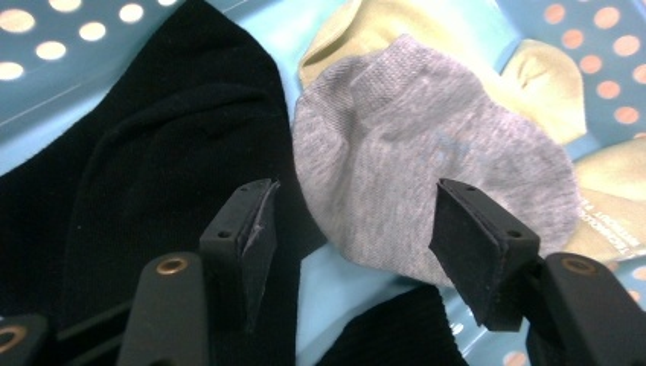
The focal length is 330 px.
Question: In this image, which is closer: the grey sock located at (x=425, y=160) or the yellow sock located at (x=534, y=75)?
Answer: The grey sock.

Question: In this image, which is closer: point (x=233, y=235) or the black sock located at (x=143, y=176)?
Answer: Point (x=233, y=235).

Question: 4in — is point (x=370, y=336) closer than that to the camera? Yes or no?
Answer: No.

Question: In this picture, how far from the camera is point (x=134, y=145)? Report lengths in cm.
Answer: 12cm.

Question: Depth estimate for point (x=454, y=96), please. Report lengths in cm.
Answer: 12cm.

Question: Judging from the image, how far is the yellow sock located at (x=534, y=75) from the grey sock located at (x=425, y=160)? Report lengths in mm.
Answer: 86mm.

